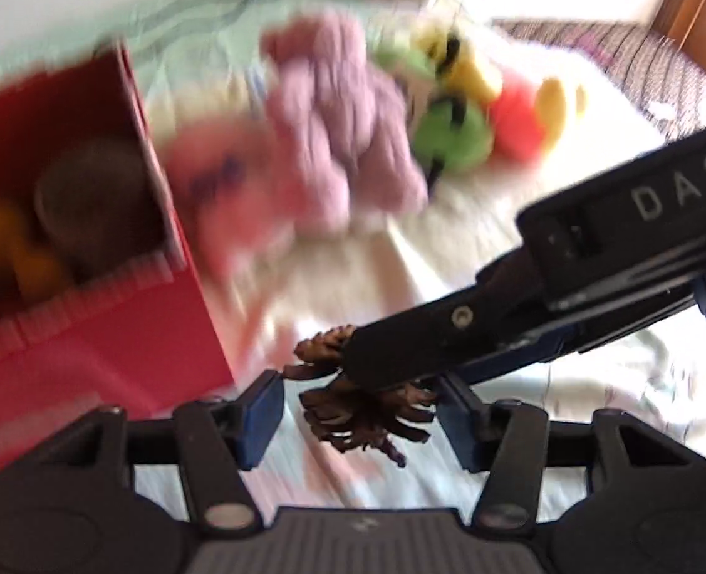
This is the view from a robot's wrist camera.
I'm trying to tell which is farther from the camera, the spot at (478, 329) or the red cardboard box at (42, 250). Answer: red cardboard box at (42, 250)
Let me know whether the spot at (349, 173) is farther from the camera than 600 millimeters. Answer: nope
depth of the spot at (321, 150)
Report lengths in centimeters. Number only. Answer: 29
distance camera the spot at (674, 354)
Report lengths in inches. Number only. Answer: 13
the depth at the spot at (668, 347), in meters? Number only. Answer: 0.32
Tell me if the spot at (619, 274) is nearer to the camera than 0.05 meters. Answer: nope
